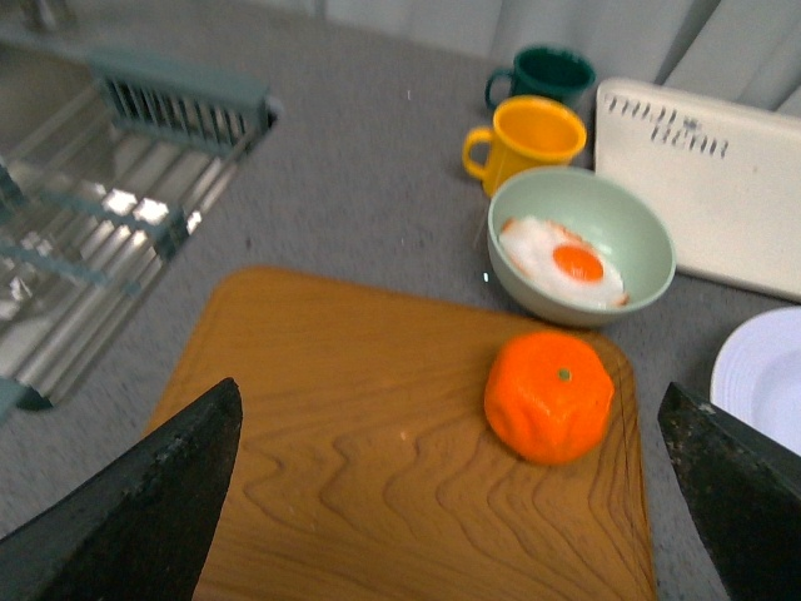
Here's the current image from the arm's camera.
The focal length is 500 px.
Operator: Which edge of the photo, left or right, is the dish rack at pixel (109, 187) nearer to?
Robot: Left.
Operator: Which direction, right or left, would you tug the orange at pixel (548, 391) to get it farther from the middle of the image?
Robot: Right.
